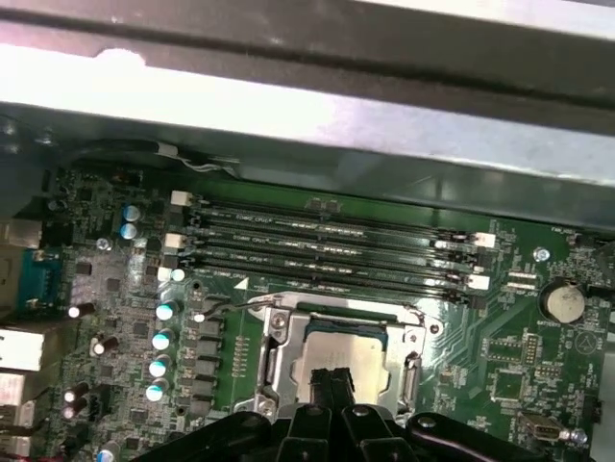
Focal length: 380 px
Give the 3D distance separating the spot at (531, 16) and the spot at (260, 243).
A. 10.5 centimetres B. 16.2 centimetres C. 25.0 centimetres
B. 16.2 centimetres
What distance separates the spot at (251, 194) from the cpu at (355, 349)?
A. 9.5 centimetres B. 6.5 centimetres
A. 9.5 centimetres
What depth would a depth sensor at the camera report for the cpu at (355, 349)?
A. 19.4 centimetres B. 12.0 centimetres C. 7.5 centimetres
A. 19.4 centimetres
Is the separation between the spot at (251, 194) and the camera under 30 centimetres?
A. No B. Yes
B. Yes
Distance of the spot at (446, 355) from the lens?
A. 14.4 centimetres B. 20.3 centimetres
B. 20.3 centimetres
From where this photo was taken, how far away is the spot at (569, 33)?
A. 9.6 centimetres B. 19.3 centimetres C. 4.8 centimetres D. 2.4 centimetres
C. 4.8 centimetres
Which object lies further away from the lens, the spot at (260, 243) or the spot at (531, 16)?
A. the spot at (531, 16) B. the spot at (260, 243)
B. the spot at (260, 243)
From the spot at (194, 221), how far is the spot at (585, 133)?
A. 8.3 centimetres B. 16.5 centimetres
B. 16.5 centimetres
